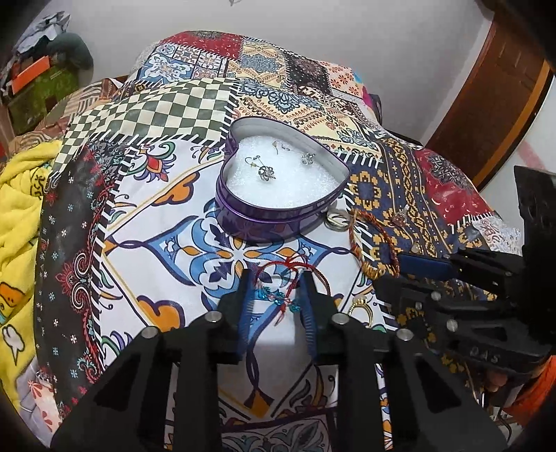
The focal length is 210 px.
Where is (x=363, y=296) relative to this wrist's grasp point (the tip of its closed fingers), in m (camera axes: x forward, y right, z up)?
(0.002, 0.058, -0.015)

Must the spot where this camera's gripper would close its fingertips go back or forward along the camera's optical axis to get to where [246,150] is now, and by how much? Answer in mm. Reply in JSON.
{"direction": "forward", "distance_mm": 27}

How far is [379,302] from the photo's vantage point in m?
0.133

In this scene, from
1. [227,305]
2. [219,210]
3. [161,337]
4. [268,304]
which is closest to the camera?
[161,337]

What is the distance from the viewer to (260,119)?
165mm

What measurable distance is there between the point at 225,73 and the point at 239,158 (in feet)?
1.449

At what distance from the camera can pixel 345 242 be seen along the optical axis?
0.154m

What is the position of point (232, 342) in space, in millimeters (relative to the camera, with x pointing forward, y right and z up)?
(68, -17, -43)

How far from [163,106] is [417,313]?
29.3 centimetres

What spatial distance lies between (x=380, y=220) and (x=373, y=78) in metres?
1.644

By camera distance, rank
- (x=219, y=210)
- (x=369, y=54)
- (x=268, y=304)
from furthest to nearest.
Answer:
(x=369, y=54)
(x=219, y=210)
(x=268, y=304)

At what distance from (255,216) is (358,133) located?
0.210m

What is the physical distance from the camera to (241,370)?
0.081 meters

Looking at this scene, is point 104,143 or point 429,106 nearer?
point 104,143

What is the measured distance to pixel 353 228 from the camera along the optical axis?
16.5 cm

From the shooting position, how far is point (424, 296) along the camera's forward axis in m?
0.110

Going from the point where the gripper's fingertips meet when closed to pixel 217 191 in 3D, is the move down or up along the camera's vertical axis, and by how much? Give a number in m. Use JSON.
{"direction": "up", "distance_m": 0.055}

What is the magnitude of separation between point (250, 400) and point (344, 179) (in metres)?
0.155

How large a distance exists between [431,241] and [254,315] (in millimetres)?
212

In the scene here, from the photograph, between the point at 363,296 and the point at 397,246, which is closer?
the point at 363,296

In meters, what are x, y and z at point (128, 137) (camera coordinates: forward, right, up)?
(0.149, -0.139, 0.080)

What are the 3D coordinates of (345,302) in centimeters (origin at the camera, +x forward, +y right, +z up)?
(12.6, 4.3, -5.0)

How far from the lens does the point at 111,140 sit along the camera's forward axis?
5.43 inches

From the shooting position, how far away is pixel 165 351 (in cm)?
6.1

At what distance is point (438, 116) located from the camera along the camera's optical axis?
4.900 feet

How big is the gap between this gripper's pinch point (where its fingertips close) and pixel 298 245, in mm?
27
